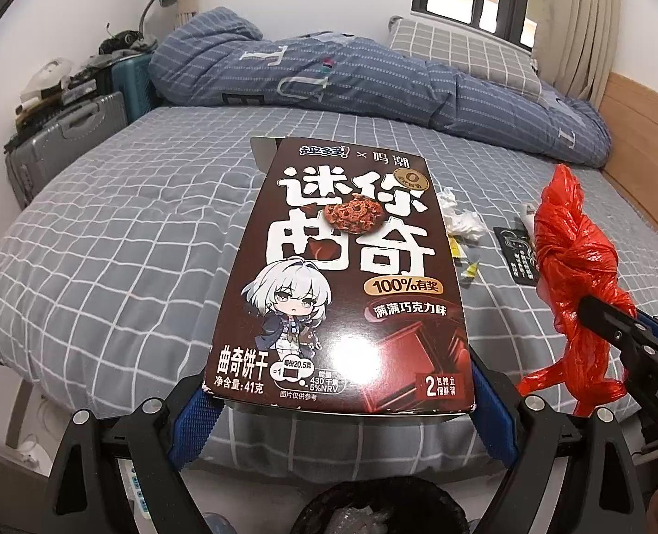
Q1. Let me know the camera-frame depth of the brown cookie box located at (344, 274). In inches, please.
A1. About 4.1 in from the camera.

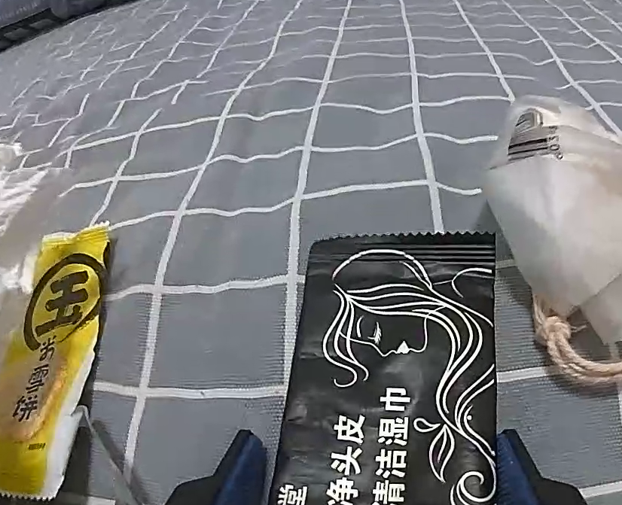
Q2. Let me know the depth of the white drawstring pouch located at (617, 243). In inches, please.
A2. About 4.1 in from the camera.

